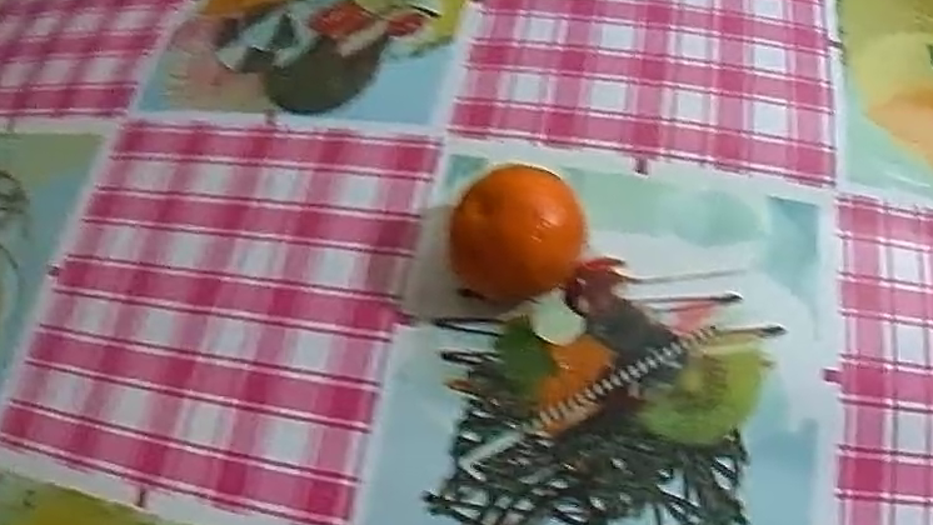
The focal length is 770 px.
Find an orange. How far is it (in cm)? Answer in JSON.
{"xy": [519, 224], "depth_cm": 19.2}
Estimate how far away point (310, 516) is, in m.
0.192
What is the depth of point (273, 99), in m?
0.246
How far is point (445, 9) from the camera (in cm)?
25.9
